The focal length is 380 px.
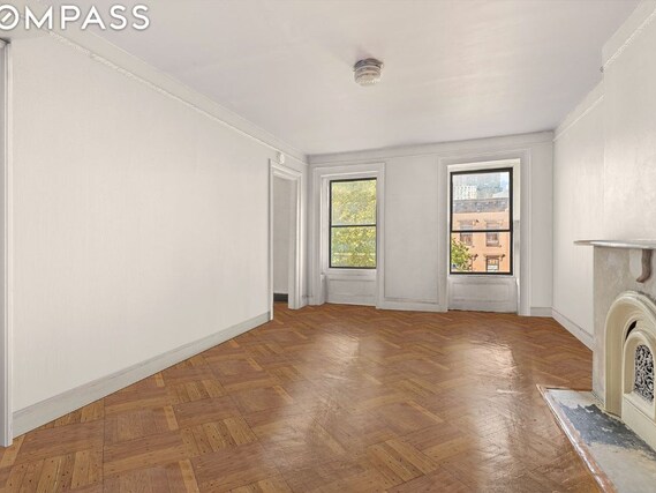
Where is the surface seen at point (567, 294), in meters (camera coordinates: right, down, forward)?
(2.93, 0.59, 4.56)

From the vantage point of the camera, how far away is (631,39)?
2.31 m

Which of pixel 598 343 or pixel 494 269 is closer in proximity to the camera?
pixel 598 343

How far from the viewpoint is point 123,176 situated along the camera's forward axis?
9.50 feet

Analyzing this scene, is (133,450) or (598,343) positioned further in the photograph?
(598,343)

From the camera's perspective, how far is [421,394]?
267 centimetres

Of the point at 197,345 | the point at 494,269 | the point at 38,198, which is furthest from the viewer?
the point at 494,269

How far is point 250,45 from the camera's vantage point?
2.85 metres

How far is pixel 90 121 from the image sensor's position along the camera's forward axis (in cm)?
262

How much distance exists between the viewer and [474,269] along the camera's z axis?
6082mm

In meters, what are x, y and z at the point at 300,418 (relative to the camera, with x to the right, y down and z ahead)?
(-0.17, 1.06, 2.32)

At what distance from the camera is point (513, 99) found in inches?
158

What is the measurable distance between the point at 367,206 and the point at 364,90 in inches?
115

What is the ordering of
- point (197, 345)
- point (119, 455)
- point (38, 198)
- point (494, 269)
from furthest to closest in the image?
point (494, 269), point (197, 345), point (38, 198), point (119, 455)

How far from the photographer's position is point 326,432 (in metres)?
2.14

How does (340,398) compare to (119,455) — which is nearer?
(119,455)

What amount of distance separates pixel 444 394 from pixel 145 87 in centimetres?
336

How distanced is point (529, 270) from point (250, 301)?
12.8 ft

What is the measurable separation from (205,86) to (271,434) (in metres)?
3.09

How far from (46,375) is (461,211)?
18.4 feet

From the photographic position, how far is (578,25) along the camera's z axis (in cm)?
260

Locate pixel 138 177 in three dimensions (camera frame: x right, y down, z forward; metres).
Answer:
(-1.52, -0.56, 3.03)

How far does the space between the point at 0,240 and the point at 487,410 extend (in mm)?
3017
